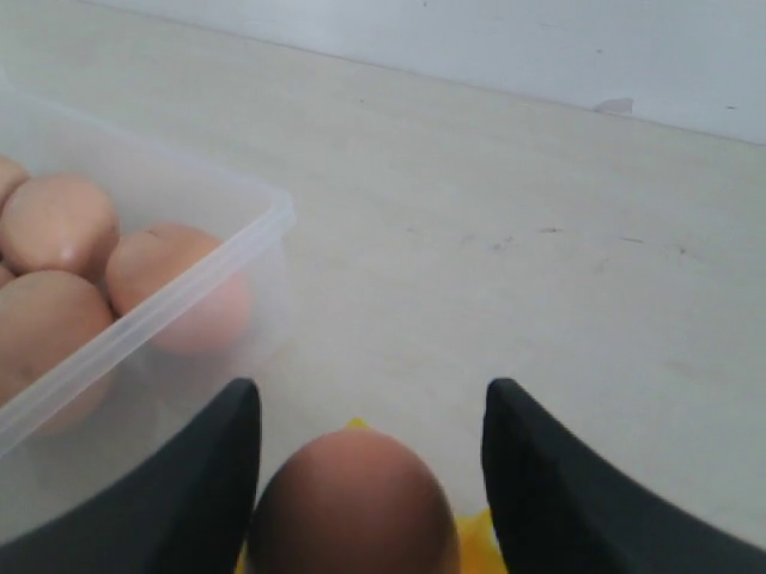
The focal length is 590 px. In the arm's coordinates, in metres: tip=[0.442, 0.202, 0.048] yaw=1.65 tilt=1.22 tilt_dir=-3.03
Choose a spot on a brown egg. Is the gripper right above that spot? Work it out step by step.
Brown egg: pixel (60, 224)
Going straight down, the gripper lands at: (397, 557)
Offset right in the picture ≈ -0.121 m
Offset up in the picture ≈ 0.108 m
Picture right, in the arm's axes = (cos(yaw), sin(yaw)) = (cos(1.65), sin(1.65)) = (-0.079, 0.997)
Picture up, in the arm's axes = (-sin(yaw), cos(yaw)) = (-0.997, -0.079)
Move = offset right · picture right + offset up · picture up = -0.121 · (-0.079, 0.997) + 0.108 · (-0.997, -0.079) = (-0.098, -0.129) m
Target = tip + move = (0.442, 0.202) + (-0.098, -0.129) = (0.344, 0.073) m
Length of the move = √((-0.098)² + (-0.129)²) = 0.162 m
Lined up (within 0.02 m)? 0.162 ≥ 0.02, so no
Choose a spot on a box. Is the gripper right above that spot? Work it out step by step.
Box: pixel (156, 184)
Going straight down, the gripper lands at: (397, 557)
Offset right in the picture ≈ -0.090 m
Offset up in the picture ≈ 0.129 m
Picture right, in the arm's axes = (cos(yaw), sin(yaw)) = (cos(1.65), sin(1.65)) = (-0.079, 0.997)
Picture up, in the arm's axes = (-sin(yaw), cos(yaw)) = (-0.997, -0.079)
Move = offset right · picture right + offset up · picture up = -0.090 · (-0.079, 0.997) + 0.129 · (-0.997, -0.079) = (-0.122, -0.100) m
Target = tip + move = (0.442, 0.202) + (-0.122, -0.100) = (0.320, 0.102) m
Length of the move = √((-0.122)² + (-0.100)²) = 0.158 m
Lined up (within 0.02 m)? 0.158 ≥ 0.02, so no
